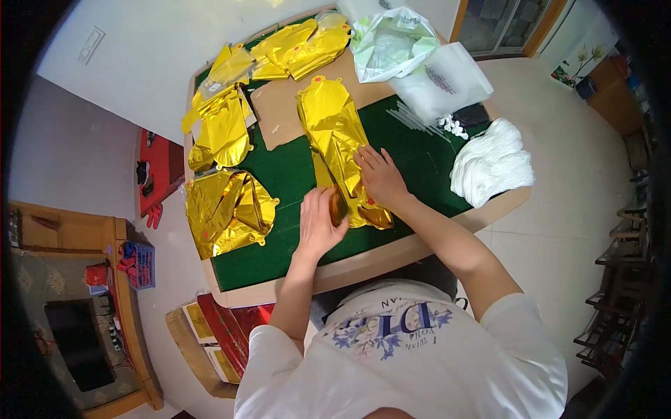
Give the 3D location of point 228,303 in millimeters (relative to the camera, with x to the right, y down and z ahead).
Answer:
(-302, 268, 494)

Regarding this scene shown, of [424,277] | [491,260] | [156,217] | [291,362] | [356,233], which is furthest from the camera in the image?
[424,277]

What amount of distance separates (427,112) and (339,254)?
399 millimetres

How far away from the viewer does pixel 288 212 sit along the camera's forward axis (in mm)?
490

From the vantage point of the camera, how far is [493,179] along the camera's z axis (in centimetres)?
39.4

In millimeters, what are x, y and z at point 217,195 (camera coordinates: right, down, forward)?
(-317, -31, 503)

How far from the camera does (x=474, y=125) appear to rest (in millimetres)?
437

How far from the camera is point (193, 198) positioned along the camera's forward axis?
51.6 centimetres

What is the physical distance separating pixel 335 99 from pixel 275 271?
455 millimetres

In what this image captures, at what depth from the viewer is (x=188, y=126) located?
0.587 metres

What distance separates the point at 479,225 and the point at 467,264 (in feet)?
0.688

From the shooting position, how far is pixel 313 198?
0.406 m

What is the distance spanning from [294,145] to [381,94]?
0.845 ft

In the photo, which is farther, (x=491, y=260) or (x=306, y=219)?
(x=306, y=219)

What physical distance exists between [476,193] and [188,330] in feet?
3.571

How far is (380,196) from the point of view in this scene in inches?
17.34

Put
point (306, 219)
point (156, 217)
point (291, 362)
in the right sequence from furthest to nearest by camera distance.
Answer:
point (156, 217), point (306, 219), point (291, 362)

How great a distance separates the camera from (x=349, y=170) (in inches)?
18.76

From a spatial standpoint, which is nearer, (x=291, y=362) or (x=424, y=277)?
(x=291, y=362)

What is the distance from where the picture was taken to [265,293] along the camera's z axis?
47.6 cm

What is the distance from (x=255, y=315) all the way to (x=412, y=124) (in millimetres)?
845

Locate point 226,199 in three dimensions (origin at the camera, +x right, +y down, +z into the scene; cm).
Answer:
(-28.3, -2.0, 49.6)

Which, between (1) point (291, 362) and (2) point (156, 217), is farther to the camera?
(2) point (156, 217)
